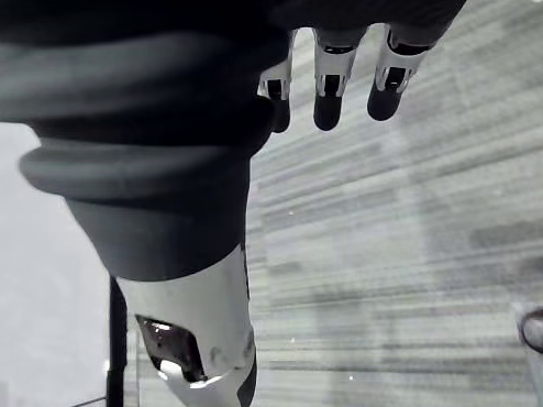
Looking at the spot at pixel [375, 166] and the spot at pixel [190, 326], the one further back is the spot at pixel [375, 166].
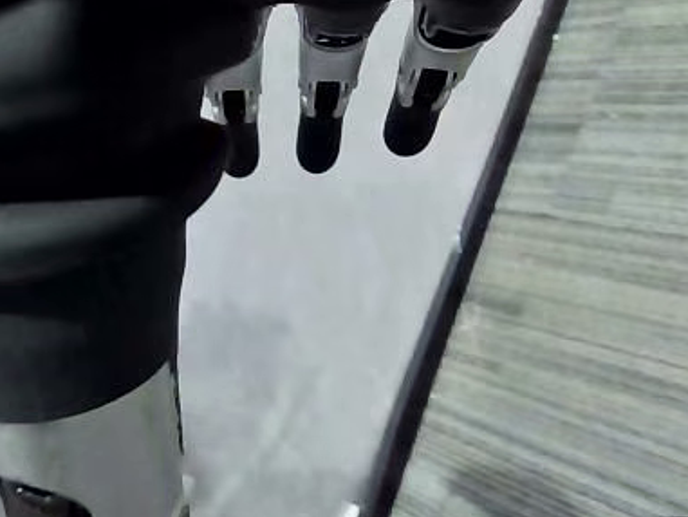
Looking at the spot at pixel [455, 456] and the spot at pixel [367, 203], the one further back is the spot at pixel [455, 456].
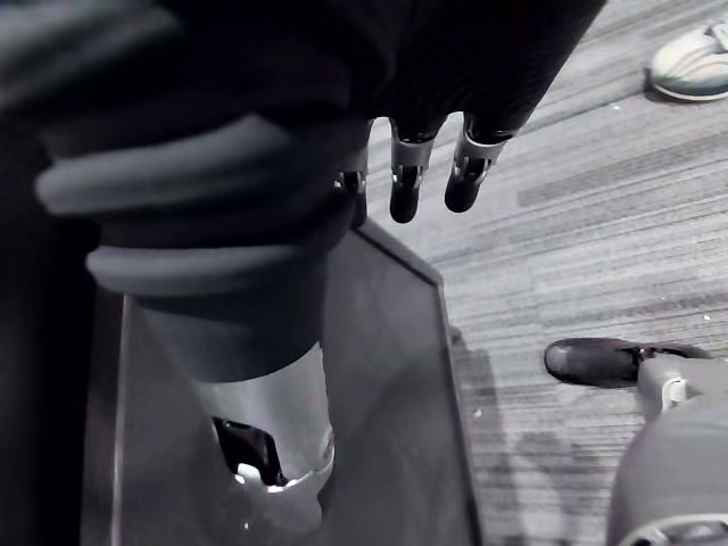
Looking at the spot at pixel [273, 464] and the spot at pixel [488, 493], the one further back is the spot at pixel [488, 493].
